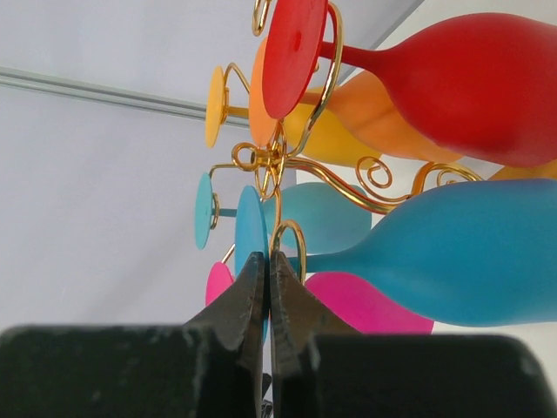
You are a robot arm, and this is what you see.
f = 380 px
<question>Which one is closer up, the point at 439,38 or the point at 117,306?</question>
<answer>point at 439,38</answer>
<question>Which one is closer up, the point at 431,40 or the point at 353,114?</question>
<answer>point at 431,40</answer>
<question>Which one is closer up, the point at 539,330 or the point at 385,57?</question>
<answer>point at 385,57</answer>
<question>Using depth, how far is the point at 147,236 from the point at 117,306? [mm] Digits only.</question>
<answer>159</answer>
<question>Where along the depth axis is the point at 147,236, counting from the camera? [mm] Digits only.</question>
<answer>825</answer>
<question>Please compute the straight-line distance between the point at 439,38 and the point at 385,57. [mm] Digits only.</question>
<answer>29</answer>
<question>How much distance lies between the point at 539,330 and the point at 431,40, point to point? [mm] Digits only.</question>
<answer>353</answer>
